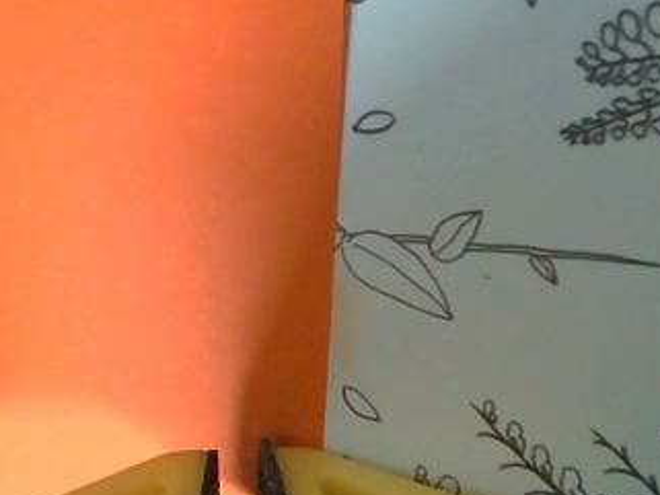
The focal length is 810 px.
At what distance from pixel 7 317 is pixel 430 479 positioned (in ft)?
0.21

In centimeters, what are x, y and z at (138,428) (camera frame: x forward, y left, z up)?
(10.6, 2.5, -2.4)

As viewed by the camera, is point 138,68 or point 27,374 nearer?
point 138,68

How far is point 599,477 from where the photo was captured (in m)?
0.07

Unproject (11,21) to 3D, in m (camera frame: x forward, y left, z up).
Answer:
(0.092, 0.039, 0.027)

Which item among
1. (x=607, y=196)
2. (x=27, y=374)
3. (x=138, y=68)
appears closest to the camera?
(x=607, y=196)

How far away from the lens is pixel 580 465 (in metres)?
0.07

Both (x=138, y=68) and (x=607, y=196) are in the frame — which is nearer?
(x=607, y=196)

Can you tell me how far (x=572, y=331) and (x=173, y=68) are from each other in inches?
1.82

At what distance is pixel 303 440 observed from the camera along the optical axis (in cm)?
9.1

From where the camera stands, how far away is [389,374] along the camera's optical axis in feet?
0.27

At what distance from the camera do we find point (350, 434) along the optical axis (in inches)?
3.44

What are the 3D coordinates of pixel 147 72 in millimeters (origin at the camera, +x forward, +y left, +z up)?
(85, 20, 19)

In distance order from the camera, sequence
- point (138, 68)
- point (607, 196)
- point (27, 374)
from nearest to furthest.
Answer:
1. point (607, 196)
2. point (138, 68)
3. point (27, 374)

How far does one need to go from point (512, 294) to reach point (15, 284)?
71 mm

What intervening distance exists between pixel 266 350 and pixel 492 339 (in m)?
0.03

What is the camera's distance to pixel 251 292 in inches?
3.44

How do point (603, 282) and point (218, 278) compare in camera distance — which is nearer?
point (603, 282)

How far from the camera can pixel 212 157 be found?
84 millimetres

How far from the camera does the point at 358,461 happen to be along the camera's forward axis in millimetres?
87

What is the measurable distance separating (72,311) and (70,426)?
0.065 ft

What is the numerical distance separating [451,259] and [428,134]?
0.01m

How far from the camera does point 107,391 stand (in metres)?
0.11
